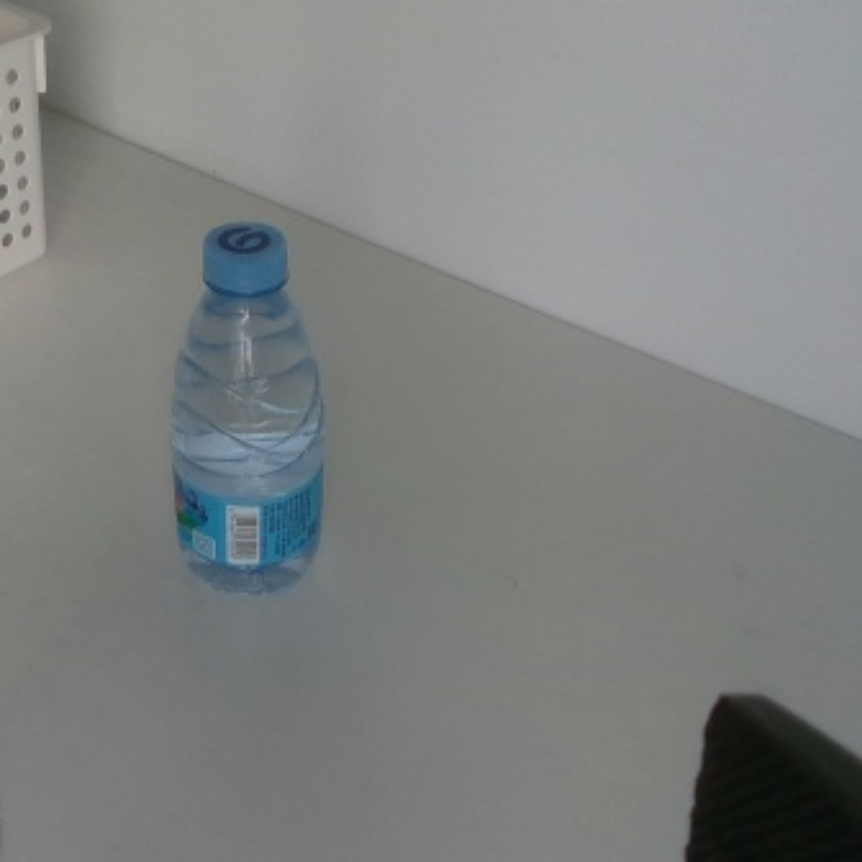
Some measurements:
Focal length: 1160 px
Are you pointing at the blue cap closely enough that the miss is under 1.1 cm?
no
gripper pushed 70 cm where it points... still short of the bottle at (247, 409)?
no
Which way should I jog the tool to line it up with the bottle at (247, 409), left or right?
left
Can you tell how far the blue cap is from the camera?
approx. 42.5 cm
